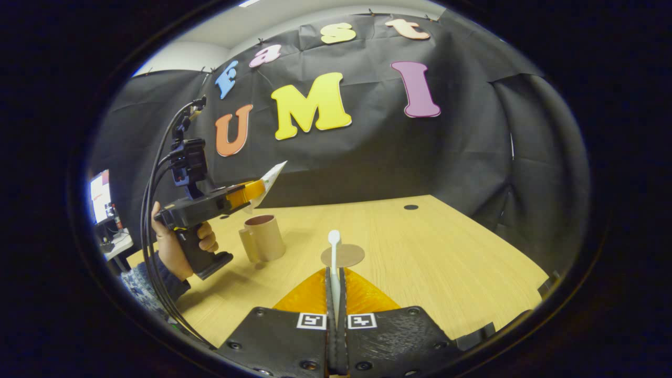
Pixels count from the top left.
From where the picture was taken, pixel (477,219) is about 0.566 m away.
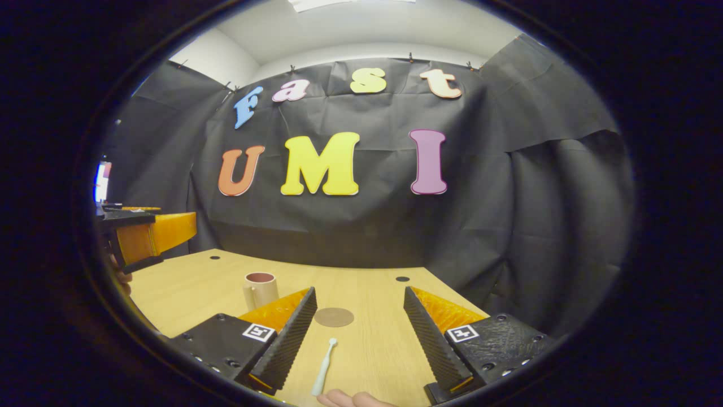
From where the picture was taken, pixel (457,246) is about 0.680 m away.
